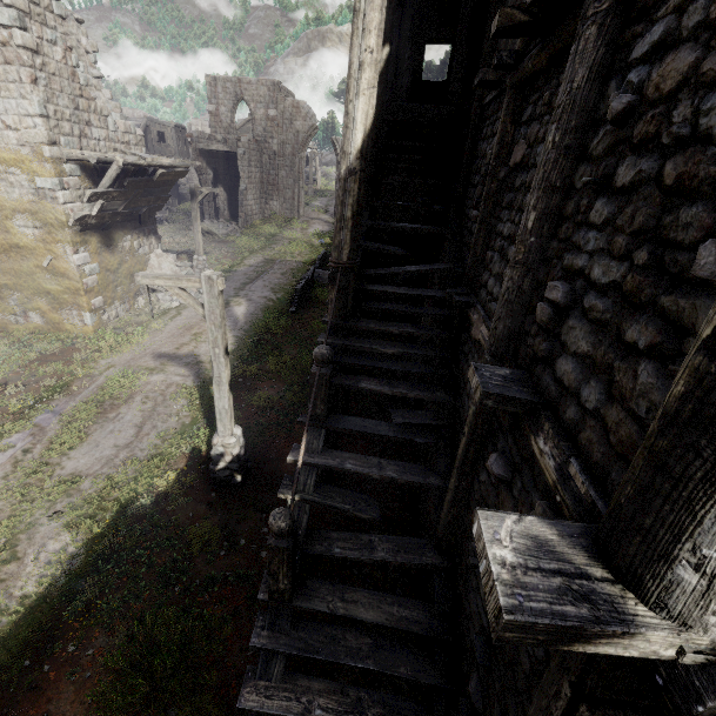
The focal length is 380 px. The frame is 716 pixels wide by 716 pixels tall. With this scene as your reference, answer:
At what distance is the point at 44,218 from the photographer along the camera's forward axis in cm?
1263

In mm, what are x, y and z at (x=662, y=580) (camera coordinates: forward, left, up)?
(1334, -1071, -782)

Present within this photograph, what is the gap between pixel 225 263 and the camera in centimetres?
2316

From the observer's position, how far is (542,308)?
2808 millimetres

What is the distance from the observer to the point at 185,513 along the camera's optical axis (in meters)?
7.94

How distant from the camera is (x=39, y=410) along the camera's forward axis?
10.3m

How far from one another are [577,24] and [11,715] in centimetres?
991

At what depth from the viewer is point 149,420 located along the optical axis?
33.6 ft

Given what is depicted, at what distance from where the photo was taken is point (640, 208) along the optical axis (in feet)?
6.59

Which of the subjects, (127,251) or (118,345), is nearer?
(118,345)

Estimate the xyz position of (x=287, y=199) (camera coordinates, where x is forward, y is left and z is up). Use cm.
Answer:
(3477, 655, 1473)

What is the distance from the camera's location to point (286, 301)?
737 inches

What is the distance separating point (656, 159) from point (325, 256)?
77.3ft

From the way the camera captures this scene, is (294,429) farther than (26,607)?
Yes

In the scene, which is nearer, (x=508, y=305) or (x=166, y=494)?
(x=508, y=305)

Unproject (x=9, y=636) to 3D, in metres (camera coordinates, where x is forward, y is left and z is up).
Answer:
(5.71, 5.29, -4.23)

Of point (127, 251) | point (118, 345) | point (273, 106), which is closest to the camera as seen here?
point (118, 345)

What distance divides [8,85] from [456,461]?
16182 mm

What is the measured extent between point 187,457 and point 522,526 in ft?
30.3

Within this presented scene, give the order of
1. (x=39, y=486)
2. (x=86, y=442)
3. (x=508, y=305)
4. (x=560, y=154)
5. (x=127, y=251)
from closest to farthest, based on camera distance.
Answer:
1. (x=560, y=154)
2. (x=508, y=305)
3. (x=39, y=486)
4. (x=86, y=442)
5. (x=127, y=251)

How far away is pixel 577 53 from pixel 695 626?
352 centimetres

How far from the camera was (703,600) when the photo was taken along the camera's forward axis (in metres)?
1.27

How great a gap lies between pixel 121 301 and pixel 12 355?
429 centimetres
